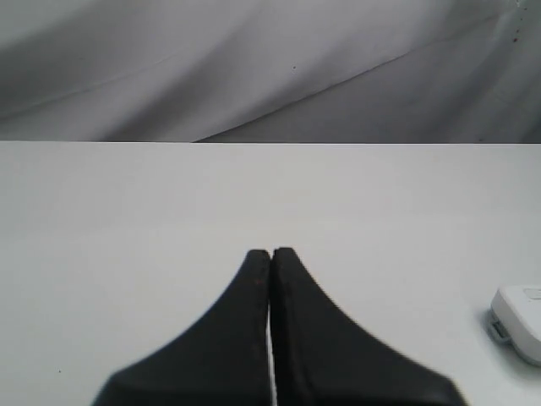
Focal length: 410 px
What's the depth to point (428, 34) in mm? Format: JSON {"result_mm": 910}
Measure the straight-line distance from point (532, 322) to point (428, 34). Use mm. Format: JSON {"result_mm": 735}
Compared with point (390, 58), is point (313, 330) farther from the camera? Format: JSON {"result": false}
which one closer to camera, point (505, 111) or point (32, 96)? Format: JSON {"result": "point (32, 96)"}
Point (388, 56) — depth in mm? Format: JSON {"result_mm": 919}
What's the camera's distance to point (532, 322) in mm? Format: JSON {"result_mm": 333}
